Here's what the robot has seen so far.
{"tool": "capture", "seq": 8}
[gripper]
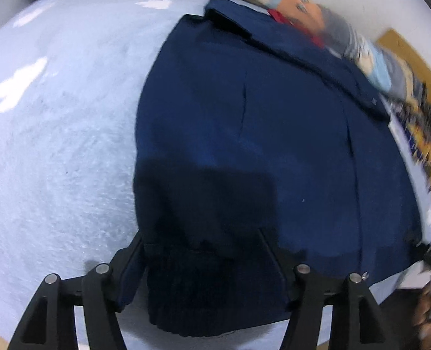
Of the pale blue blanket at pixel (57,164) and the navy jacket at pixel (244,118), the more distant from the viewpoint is the navy jacket.
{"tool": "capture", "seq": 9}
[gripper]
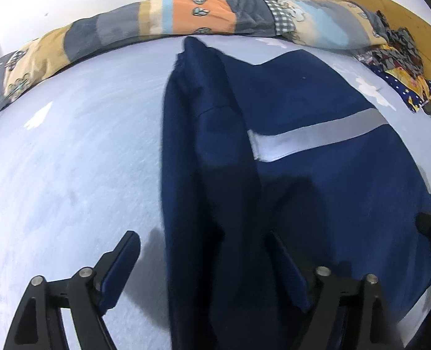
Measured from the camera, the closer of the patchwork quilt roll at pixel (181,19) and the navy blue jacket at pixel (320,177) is the navy blue jacket.
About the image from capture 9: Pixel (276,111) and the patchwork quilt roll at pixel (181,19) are 0.41 meters apart.
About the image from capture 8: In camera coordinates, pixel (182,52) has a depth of 0.17 meters.
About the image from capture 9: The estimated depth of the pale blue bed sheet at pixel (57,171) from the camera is 0.15 meters.
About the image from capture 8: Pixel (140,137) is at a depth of 0.12 meters.
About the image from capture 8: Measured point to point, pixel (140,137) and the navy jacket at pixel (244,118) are 0.08 meters apart.
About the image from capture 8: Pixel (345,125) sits 0.21 meters from the camera.
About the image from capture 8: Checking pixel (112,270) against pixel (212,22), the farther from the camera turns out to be pixel (212,22).
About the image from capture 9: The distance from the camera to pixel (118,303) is 0.09 meters.
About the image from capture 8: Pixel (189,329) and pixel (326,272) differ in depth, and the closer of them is pixel (189,329).
